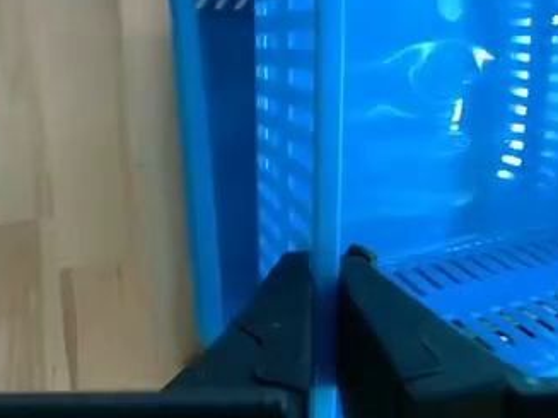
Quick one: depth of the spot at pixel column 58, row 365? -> around 229mm
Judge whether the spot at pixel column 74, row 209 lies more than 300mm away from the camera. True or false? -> false
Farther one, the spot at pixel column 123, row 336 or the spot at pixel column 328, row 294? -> the spot at pixel column 123, row 336
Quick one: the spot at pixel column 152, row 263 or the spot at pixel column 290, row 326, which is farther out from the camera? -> the spot at pixel column 152, row 263
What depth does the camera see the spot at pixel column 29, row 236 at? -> around 222mm
